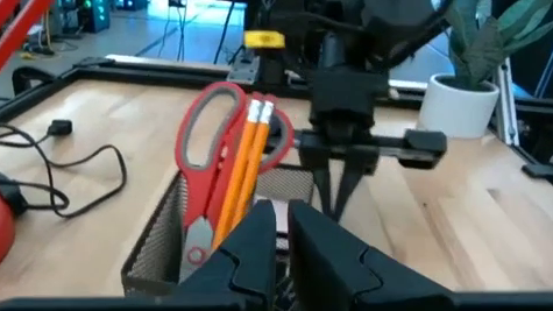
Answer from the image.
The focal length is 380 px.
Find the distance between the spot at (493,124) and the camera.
About 64.1cm
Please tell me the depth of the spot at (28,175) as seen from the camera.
About 39.6cm
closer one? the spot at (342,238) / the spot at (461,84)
The spot at (342,238)
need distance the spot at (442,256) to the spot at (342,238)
About 31.9cm
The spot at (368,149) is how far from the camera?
About 34.5cm
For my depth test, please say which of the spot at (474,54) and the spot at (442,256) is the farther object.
The spot at (474,54)
